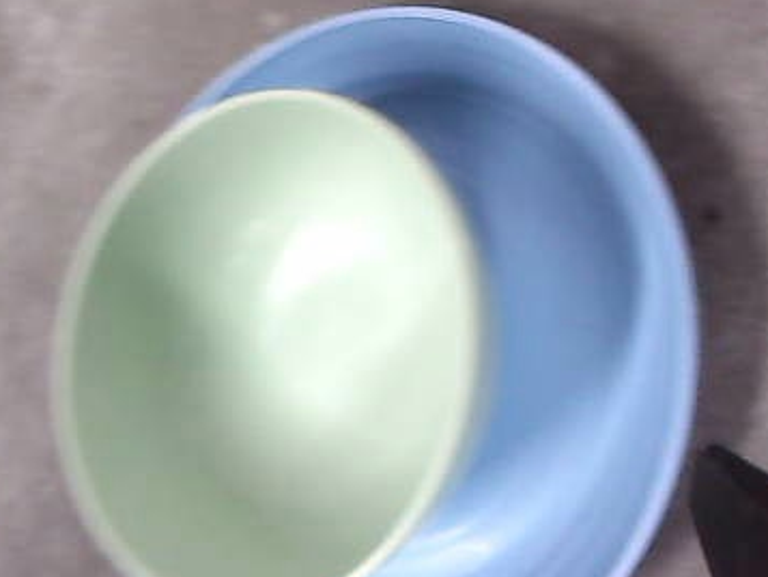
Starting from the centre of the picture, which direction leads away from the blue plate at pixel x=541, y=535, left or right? left
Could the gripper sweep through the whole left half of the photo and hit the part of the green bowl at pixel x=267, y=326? yes
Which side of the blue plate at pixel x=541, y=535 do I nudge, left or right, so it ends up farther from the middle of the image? left
